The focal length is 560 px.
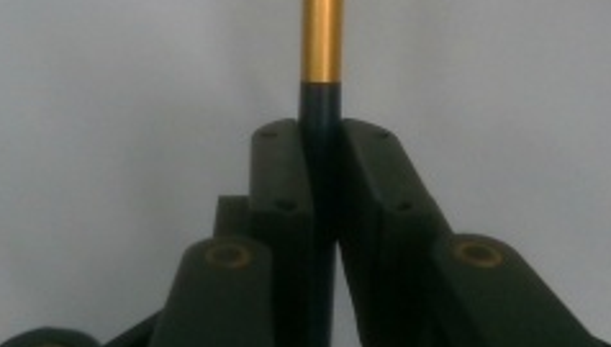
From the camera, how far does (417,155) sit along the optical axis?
148mm

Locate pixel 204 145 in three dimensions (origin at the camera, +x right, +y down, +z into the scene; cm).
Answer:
(-2.7, -0.7, 14.4)

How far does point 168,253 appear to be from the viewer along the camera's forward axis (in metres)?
0.15

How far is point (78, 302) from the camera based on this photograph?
14.9cm

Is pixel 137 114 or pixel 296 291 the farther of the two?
pixel 137 114

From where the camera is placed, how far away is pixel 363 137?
3.66 inches

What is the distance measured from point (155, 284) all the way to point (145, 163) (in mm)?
33

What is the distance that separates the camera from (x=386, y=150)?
0.298ft

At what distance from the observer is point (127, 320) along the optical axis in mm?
151

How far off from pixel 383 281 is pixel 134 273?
92 mm

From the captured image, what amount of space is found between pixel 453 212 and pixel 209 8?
0.08 m

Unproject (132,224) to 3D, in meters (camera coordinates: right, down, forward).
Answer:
(-0.046, 0.014, 0.147)

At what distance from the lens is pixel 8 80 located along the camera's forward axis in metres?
0.14

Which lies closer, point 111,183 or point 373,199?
point 373,199

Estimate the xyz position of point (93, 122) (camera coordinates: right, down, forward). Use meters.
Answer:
(-0.055, -0.013, 0.141)

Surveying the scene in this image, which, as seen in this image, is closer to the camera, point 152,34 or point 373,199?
point 373,199

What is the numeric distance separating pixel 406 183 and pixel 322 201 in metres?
0.02

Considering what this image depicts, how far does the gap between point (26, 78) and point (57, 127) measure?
1.5cm

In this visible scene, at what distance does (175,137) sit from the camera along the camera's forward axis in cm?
14.3

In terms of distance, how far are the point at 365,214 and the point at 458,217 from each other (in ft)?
0.26

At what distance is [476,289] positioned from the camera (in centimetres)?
6.4
